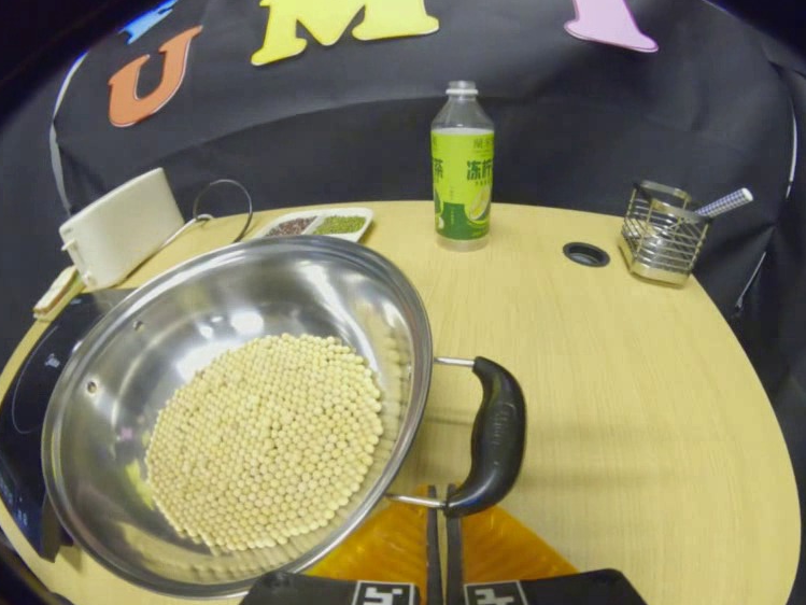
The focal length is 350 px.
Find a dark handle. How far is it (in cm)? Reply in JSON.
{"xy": [498, 428], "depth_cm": 12.3}
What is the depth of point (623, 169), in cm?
47.8
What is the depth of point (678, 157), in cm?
41.5
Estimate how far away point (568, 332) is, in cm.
26.5
